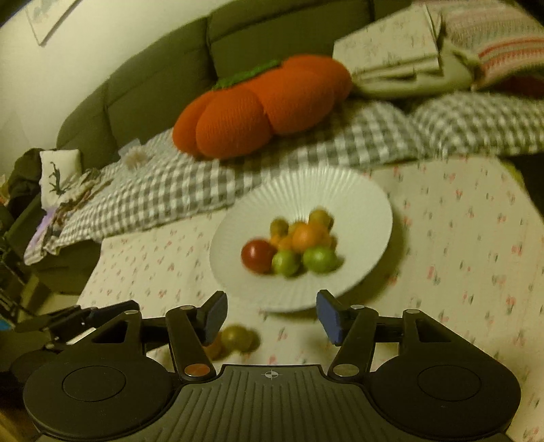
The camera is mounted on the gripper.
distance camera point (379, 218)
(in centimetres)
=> 24.7 cm.
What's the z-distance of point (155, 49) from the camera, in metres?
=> 0.760 m.
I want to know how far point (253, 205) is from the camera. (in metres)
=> 0.351 m.
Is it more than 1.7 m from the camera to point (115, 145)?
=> No.
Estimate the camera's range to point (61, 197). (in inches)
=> 36.4 in.
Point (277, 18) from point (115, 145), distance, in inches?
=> 35.4 in.
